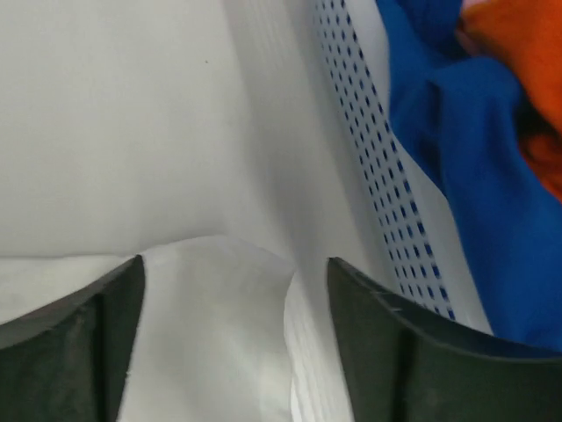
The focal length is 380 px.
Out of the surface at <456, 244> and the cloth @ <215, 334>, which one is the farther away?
The cloth @ <215, 334>
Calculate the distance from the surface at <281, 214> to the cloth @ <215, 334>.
Roughly 86 millimetres
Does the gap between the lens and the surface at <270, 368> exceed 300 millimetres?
No
